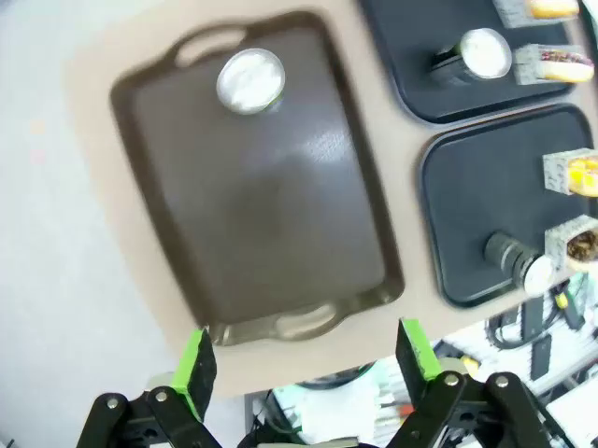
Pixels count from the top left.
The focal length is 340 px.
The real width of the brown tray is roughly 11.2 inches.
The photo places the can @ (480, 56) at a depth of 10.3 inches.
